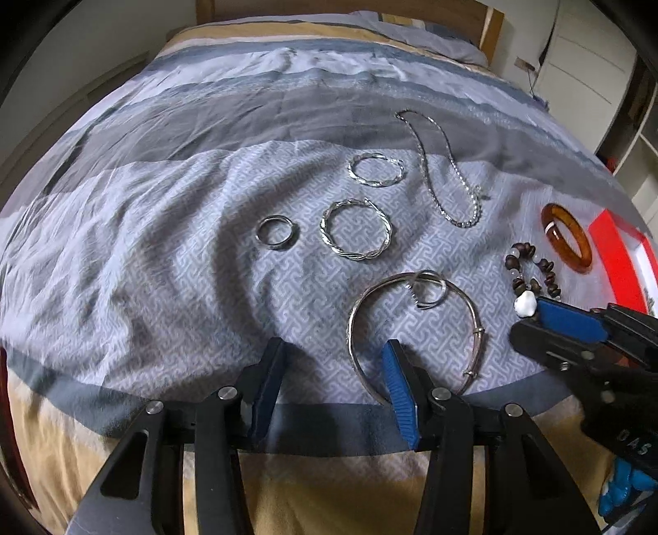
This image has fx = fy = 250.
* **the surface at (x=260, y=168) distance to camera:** 15.5 cm
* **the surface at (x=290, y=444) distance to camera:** 8.2 cm
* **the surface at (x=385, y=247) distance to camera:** 13.0 cm
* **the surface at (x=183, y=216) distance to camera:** 12.9 cm
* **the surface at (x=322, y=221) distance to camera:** 13.5 cm
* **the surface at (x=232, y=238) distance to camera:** 12.4 cm
